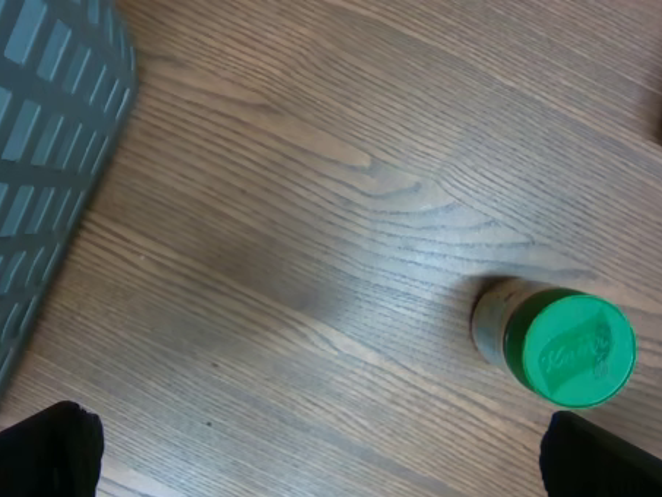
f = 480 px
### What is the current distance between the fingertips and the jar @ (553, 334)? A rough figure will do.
about 0.21 meters

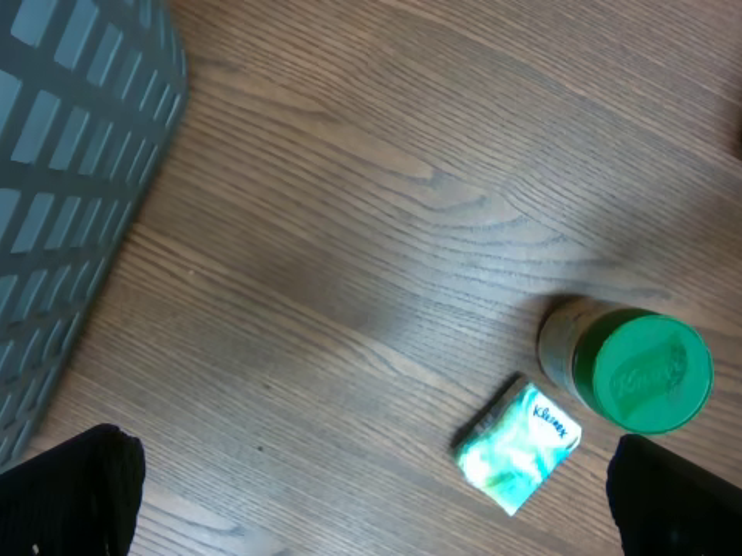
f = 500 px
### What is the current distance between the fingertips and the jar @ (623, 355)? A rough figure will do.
about 0.22 meters

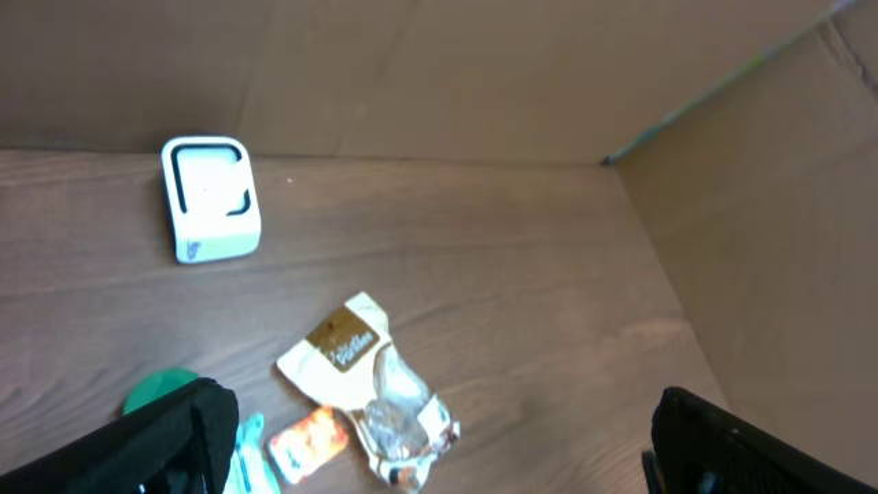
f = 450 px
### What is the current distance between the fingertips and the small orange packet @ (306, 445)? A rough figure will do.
about 0.44 meters

